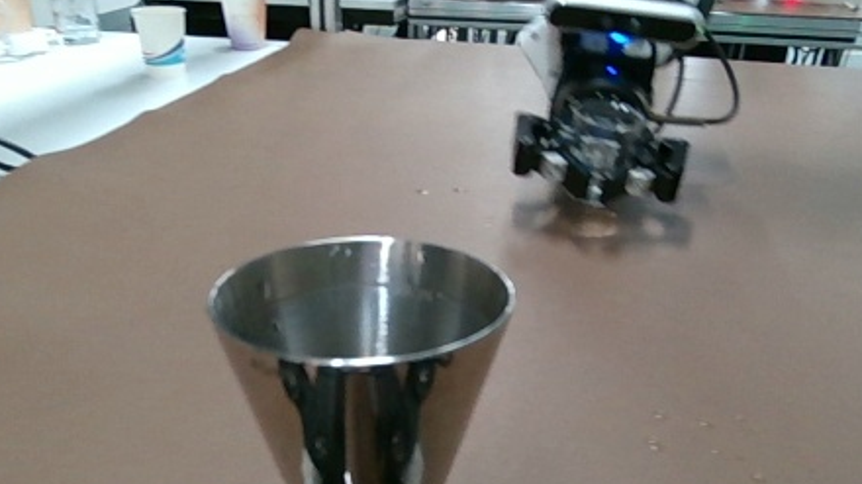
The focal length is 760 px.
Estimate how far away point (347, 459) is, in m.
0.110
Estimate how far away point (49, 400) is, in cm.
35.7
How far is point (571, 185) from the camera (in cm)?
55.8
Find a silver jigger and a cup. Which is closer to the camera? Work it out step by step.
Silver jigger: pixel (359, 339), depth ≈ 13.4 cm
Cup: pixel (159, 24), depth ≈ 99.9 cm
Compare the depths: 13.4 < 99.9
Answer: silver jigger
